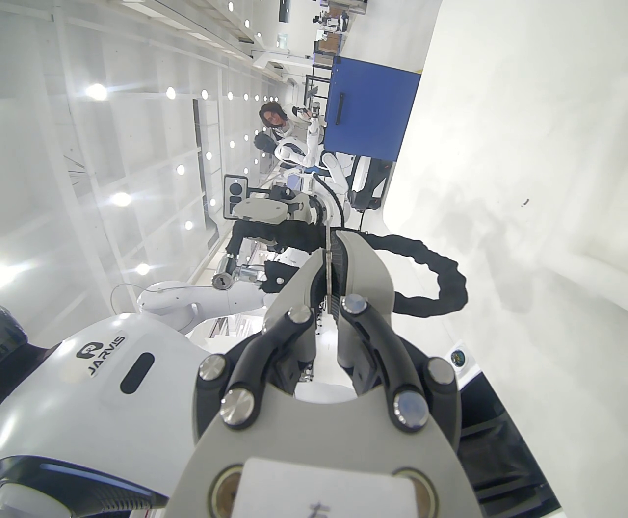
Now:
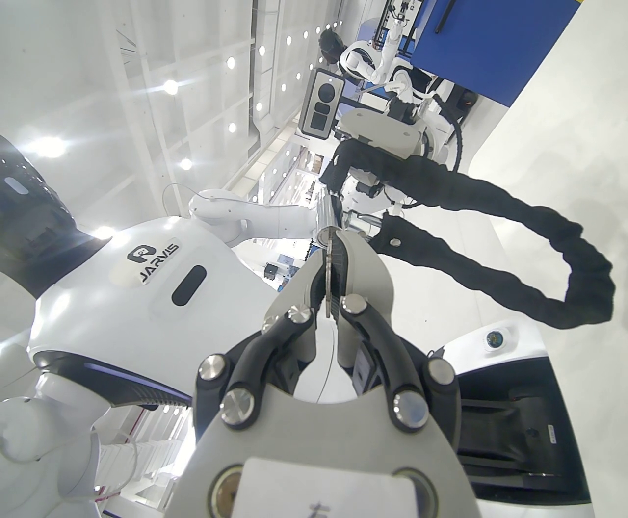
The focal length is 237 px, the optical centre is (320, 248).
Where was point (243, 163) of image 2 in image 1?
[203, 256]
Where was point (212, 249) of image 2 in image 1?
[159, 335]
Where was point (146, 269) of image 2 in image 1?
[94, 363]
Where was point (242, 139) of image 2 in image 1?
[200, 234]
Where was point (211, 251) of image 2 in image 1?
[159, 337]
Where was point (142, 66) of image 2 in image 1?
[91, 185]
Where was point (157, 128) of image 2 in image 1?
[111, 238]
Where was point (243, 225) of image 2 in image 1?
[194, 310]
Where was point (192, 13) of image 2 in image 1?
[138, 136]
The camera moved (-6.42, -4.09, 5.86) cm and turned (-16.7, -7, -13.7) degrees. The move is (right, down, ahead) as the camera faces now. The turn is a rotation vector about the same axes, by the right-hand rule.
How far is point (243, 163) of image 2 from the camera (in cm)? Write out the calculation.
Same point in image 1: (203, 256)
Lens distortion: small
Corrected for the turn = (203, 256) rotated by (16.7, 7, 13.7) degrees = (242, 162)
Disparity in x = 242 - 243 = -1 px, too small to triangulate
Depth ≈ 534.6 cm
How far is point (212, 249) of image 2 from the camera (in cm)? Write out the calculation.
Same point in image 1: (159, 335)
Lens distortion: too large to triangulate
Depth ≈ 41.0 cm
